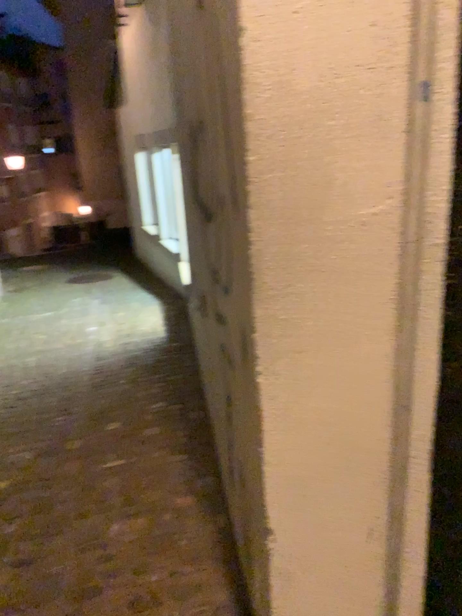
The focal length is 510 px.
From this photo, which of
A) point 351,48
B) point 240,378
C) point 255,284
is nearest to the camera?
point 351,48

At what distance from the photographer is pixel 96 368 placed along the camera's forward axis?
3.70 meters

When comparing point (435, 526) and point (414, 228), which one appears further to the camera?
point (435, 526)

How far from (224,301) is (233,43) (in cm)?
49

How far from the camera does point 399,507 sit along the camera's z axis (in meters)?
0.97

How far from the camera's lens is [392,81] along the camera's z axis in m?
0.75

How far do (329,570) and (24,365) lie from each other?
3331mm

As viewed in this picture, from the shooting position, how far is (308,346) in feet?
2.95

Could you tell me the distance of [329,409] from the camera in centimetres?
93

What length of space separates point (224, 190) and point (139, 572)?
134 centimetres

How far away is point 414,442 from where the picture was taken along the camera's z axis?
36.5 inches

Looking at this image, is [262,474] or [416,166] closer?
[416,166]

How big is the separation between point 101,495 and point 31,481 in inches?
15.6

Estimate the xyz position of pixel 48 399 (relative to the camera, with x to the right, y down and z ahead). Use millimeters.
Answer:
(-1136, 614, 3211)

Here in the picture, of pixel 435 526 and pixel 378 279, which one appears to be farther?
pixel 435 526

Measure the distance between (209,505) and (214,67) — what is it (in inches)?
62.2

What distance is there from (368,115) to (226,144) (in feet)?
0.78

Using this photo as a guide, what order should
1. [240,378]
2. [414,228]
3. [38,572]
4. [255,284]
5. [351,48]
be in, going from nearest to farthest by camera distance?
1. [351,48]
2. [414,228]
3. [255,284]
4. [240,378]
5. [38,572]

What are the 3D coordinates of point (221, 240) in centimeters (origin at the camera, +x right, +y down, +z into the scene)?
(-2, -12, 104)

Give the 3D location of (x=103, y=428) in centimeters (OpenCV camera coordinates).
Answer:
(-67, 68, 274)

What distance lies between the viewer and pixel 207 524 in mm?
1852

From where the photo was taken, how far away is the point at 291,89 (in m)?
0.78

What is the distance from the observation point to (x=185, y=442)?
2.48 meters
